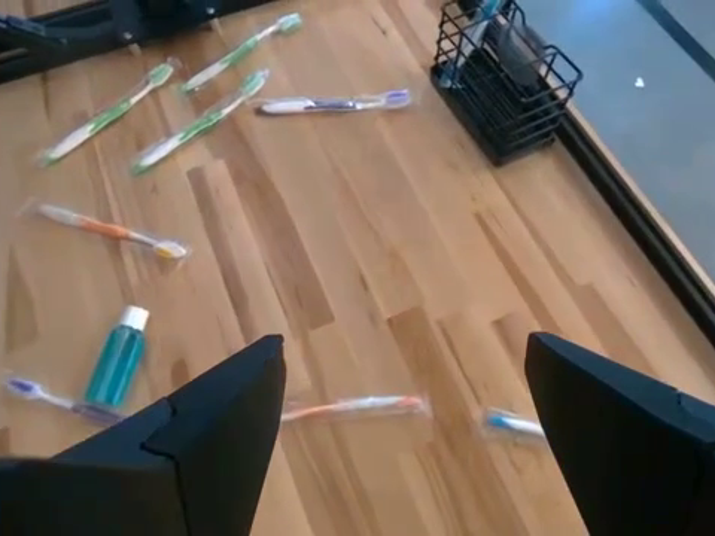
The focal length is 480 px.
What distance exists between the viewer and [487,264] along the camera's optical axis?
0.49m

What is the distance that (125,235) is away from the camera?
51.3 cm

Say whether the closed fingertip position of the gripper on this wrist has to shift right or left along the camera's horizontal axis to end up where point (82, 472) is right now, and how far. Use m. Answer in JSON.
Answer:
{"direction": "left", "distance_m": 0.037}

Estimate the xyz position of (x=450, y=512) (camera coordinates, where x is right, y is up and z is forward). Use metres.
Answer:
(0.079, -0.206, 0.403)

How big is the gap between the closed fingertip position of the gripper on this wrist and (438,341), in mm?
364

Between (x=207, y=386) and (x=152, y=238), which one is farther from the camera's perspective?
(x=152, y=238)

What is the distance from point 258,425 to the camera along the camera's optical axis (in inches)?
3.44

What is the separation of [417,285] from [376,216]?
0.09 meters

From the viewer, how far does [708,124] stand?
5.301 feet

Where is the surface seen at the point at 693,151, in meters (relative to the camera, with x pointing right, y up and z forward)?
(1.122, 0.391, 1.572)

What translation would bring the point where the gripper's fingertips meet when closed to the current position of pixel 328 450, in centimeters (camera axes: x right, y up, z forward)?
(-3.8, -14.2, 31.7)

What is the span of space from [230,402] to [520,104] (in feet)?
1.76

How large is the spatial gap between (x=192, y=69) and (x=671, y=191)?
150.8 cm

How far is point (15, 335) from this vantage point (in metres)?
0.47

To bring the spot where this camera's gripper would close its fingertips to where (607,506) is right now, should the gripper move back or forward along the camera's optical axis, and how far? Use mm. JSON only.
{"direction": "back", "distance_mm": 30}

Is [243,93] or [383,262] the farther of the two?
[243,93]

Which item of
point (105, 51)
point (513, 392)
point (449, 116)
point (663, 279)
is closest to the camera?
point (513, 392)

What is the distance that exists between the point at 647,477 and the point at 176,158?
1.867ft

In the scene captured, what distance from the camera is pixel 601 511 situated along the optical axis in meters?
0.08

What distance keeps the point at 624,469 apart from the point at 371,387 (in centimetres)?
38.3

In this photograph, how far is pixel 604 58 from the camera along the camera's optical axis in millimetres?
1754

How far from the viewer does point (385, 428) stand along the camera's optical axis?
16.98 inches

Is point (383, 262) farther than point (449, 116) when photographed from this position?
No

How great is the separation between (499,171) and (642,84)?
1553 mm

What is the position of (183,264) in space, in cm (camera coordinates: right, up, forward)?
(-17.9, 0.4, 50.2)

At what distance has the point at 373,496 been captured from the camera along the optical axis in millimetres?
410

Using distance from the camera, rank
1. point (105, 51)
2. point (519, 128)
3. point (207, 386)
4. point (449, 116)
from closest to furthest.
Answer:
point (207, 386)
point (519, 128)
point (449, 116)
point (105, 51)
